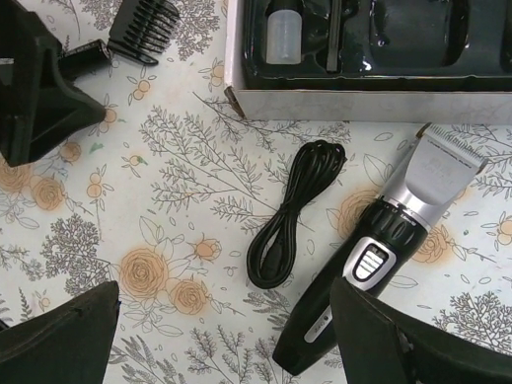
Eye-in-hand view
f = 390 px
- You're trying to reach the clipper at pixel (441,165). Move left or right?
- Right.
- How far ahead of the fingertips, along the approach axis, is the black comb attachment at pixel (145,22)?
- Around 9 inches.
- What's the distance from my viewpoint to the clipper at pixel (441,165)?
- Around 9 inches.
- Check whether the end effector's approach axis comes within 1 inch of the black comb attachment at pixel (145,22). Answer yes or no.
- No.
